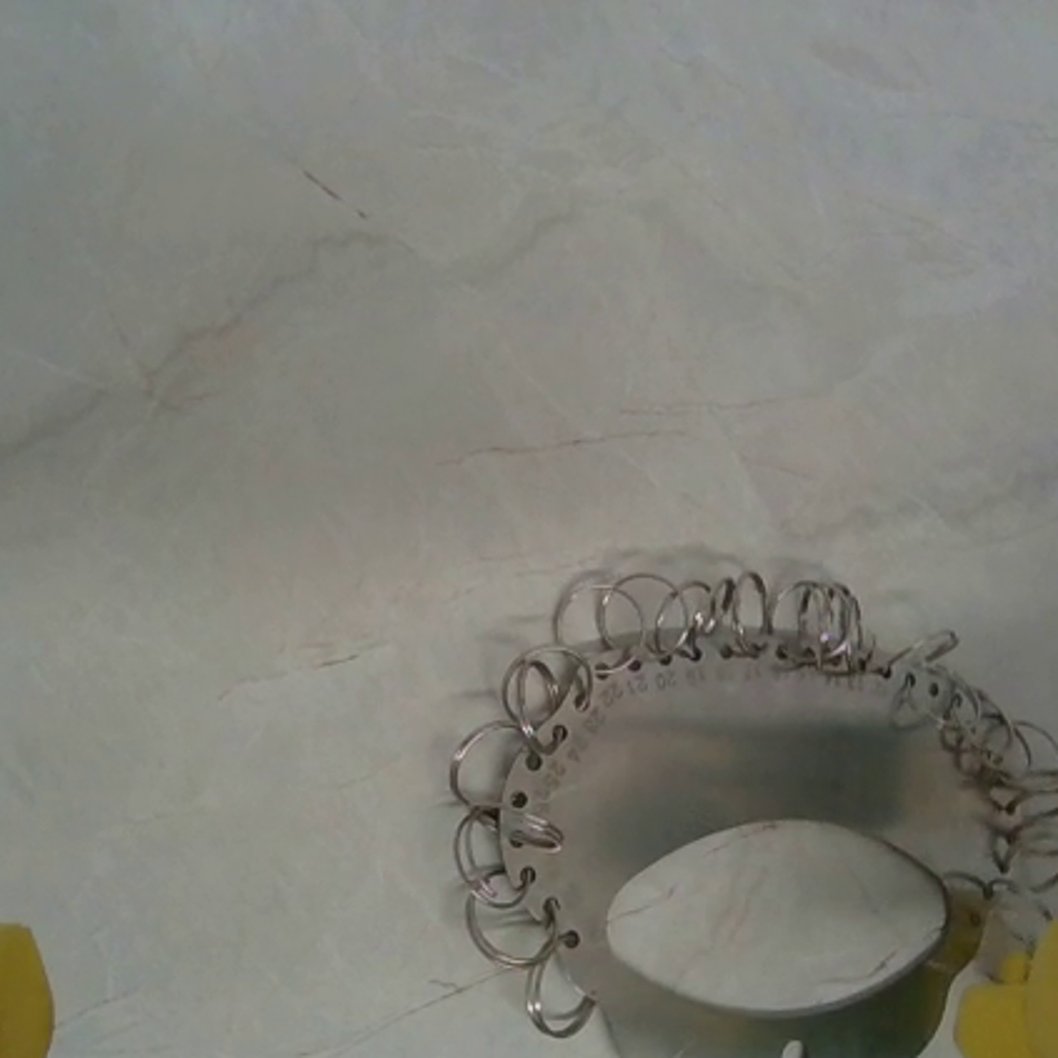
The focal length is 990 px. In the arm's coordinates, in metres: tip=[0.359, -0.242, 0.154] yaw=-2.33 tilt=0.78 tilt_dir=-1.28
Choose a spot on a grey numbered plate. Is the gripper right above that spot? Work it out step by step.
Grey numbered plate: at (684, 751)
Spot straight below the gripper: (259, 878)
Gap right in the image ≈ 0.108 m
Gap up in the image ≈ 0.029 m
Image right, in the arm's axes = (cos(yaw), sin(yaw)) = (cos(-2.33), sin(-2.33)) = (-0.688, -0.725)
Image up, in the arm's axes = (-sin(yaw), cos(yaw)) = (0.725, -0.688)
Move = gap right * image right + gap up * image up = 0.108 * (-0.688, -0.725) + 0.029 * (0.725, -0.688) = (-0.053, -0.098) m
Target = tip + move = (0.359, -0.242) + (-0.053, -0.098) = (0.306, -0.340) m
Length of the move = sqrt((-0.053)^2 + (-0.098)^2) = 0.111 m
Lined up (within 0.02 m)? 0.111 >= 0.02, so no
